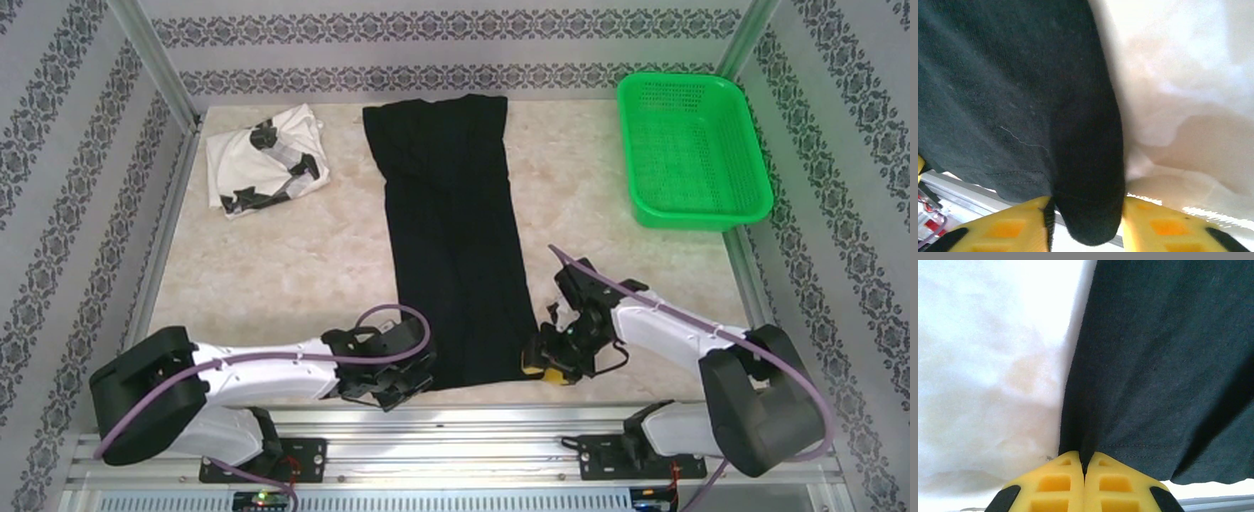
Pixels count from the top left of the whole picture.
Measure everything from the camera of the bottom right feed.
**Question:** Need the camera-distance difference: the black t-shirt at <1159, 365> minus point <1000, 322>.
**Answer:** ~3.1 centimeters.

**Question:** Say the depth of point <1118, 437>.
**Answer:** ~10.3 centimeters.

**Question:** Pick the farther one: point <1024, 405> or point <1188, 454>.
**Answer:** Point <1188, 454>.

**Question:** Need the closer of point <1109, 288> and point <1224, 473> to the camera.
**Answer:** Point <1109, 288>.

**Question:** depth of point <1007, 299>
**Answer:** ~6.1 centimeters.

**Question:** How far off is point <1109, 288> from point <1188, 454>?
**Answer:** ~12.1 centimeters.

